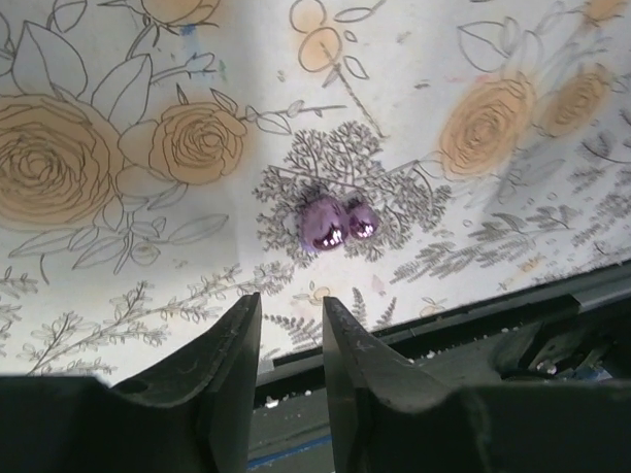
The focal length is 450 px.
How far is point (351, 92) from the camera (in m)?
0.13
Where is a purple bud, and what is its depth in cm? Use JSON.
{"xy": [321, 220], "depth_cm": 15.5}
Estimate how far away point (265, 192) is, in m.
0.15
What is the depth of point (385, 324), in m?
0.23
